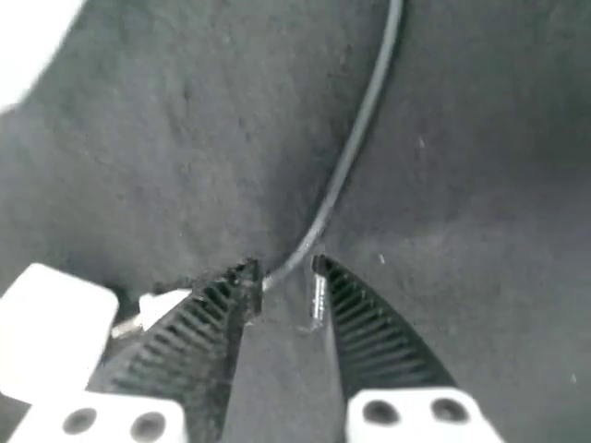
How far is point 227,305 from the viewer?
107mm

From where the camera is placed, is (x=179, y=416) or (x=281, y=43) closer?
(x=179, y=416)

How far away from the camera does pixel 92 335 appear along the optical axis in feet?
0.480

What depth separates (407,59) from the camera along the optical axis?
0.343 feet

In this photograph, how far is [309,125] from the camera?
113mm

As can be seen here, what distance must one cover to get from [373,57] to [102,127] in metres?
0.074

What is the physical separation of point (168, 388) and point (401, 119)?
0.085 m

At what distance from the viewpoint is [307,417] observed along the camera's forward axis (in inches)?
6.99

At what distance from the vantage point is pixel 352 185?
12.2 cm

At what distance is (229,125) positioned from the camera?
0.374 ft

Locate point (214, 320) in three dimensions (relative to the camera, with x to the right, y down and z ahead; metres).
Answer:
(-0.018, 0.026, 0.102)

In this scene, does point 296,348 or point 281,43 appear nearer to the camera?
point 281,43

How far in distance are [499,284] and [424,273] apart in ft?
0.084

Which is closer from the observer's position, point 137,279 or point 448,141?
point 448,141

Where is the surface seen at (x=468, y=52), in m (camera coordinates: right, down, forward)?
(0.044, -0.040, 0.103)

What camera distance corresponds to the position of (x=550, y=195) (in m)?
0.123
